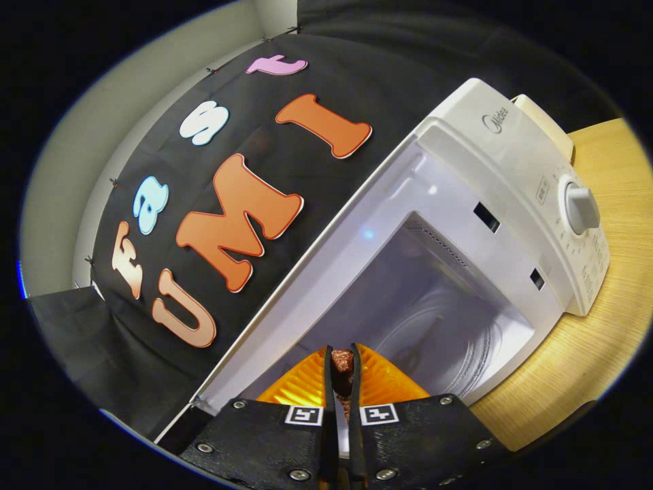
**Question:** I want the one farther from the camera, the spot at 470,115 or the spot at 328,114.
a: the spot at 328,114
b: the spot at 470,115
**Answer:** a

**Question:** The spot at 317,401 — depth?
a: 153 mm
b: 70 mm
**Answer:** b

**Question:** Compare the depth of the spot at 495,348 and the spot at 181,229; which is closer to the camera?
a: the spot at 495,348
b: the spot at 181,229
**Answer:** a

